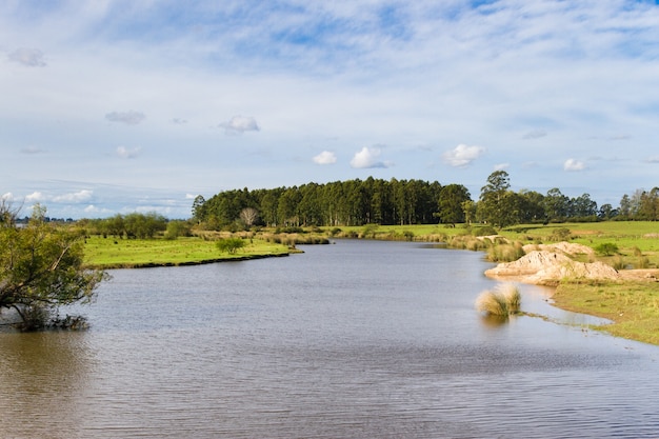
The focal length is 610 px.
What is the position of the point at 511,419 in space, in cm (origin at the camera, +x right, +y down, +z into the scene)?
(435, 479, 1452)

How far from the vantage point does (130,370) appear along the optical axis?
19.1m

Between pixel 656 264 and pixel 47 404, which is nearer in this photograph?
pixel 47 404

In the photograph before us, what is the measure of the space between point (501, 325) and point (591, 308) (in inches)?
252

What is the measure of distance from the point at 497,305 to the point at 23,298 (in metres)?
21.7

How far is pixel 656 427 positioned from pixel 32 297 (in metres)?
23.1

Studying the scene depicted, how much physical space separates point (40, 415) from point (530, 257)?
138ft

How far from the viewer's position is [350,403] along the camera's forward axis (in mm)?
15789

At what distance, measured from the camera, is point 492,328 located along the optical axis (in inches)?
1054

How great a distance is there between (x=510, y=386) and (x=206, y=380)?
881cm

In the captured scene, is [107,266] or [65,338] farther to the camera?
[107,266]

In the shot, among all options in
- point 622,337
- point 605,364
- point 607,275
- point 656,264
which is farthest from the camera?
point 656,264

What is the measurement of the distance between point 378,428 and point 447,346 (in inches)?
374

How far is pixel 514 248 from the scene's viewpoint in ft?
230

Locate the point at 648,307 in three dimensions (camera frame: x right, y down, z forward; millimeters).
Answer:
(14805, 4098, 28094)

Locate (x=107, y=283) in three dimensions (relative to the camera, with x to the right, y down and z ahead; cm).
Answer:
(-1592, 461, 4356)

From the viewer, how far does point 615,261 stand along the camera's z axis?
52.7m

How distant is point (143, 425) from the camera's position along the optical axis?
1404cm

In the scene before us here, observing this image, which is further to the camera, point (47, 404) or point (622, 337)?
point (622, 337)

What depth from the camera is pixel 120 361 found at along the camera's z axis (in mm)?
20203

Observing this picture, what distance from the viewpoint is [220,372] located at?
62.3ft

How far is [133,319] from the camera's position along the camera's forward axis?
28516mm

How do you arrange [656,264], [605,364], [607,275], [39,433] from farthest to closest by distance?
[656,264], [607,275], [605,364], [39,433]
